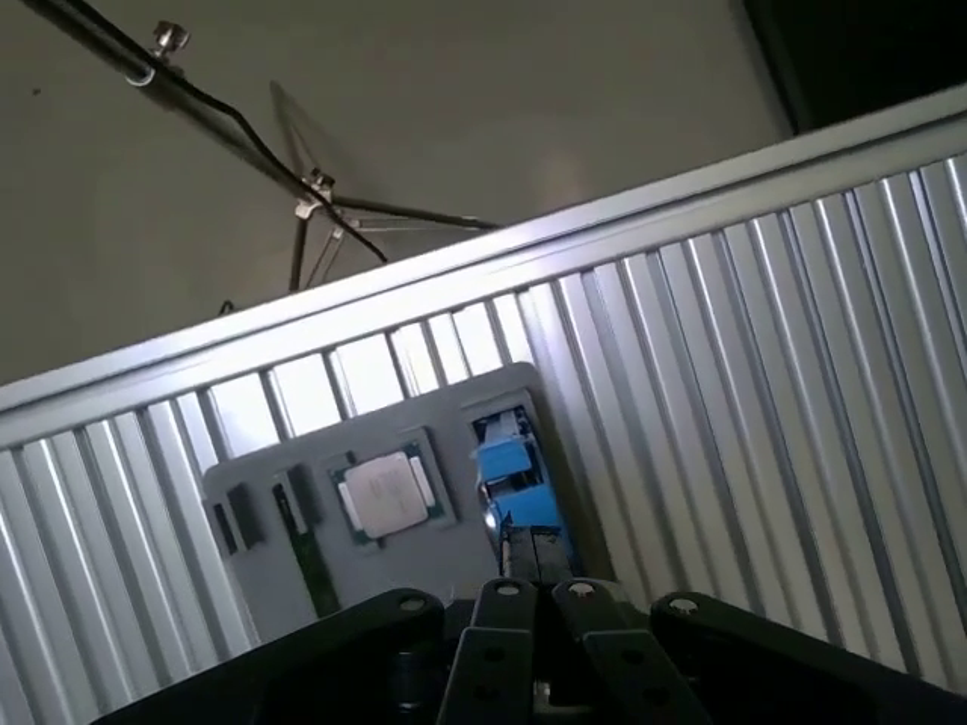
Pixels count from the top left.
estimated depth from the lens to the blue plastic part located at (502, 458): 0.217 m
